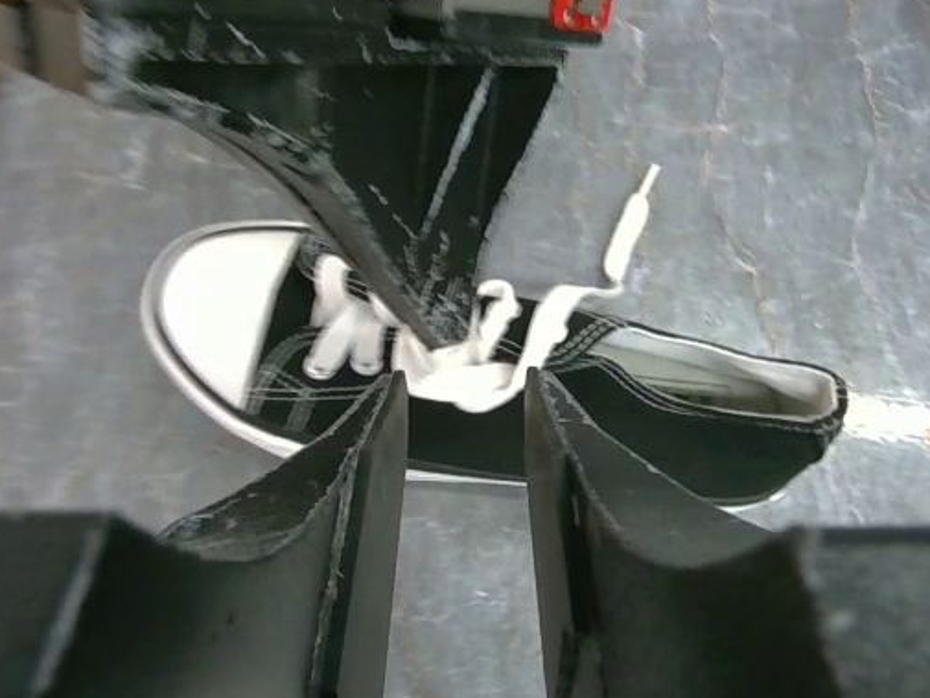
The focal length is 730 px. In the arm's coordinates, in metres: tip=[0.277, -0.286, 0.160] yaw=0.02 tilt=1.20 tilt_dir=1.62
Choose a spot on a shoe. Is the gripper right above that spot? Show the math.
Shoe: pixel (267, 332)
Spot straight below the gripper: (493, 455)
Offset right in the picture ≈ -0.080 m
Offset up in the picture ≈ 0.043 m
Picture right, in the arm's axes = (cos(yaw), sin(yaw)) = (cos(0.02), sin(0.02)) = (1.000, 0.020)
Picture up, in the arm's axes = (-sin(yaw), cos(yaw)) = (-0.020, 1.000)
Move = offset right * picture right + offset up * picture up = -0.080 * (1.000, 0.020) + 0.043 * (-0.020, 1.000) = (-0.081, 0.041) m
New position = tip + move = (0.277, -0.286) + (-0.081, 0.041) = (0.196, -0.245) m
Distance to move = sqrt((-0.081)^2 + 0.041^2) = 0.091 m
Lined up (within 0.02 m)? 0.091 >= 0.02, so no
